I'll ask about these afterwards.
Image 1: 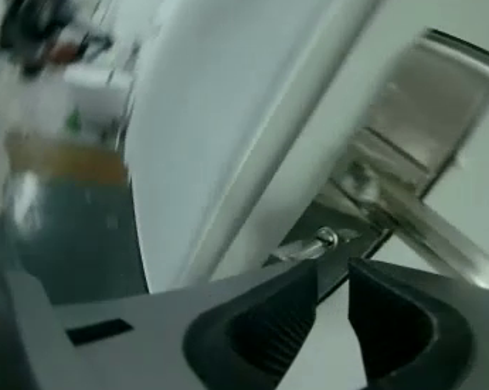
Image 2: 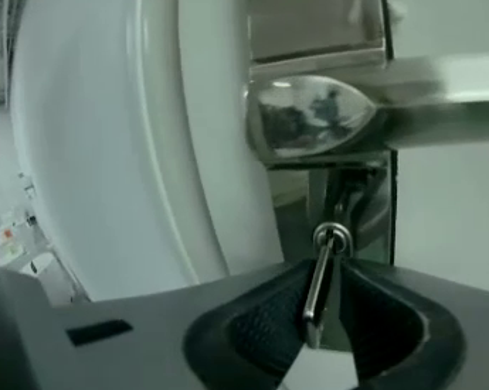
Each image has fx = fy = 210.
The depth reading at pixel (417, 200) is 10 centimetres.
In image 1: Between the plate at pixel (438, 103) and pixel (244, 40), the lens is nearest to the plate at pixel (438, 103).
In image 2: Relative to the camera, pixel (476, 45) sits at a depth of 5 centimetres.
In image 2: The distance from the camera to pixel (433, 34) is 6 centimetres.
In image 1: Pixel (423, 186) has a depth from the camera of 13 centimetres.
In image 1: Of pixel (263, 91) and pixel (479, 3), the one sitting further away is pixel (263, 91).
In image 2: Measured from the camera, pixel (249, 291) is 8 centimetres away.
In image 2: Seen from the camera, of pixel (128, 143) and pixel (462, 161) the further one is pixel (128, 143).
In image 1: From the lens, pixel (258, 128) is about 34 centimetres away.
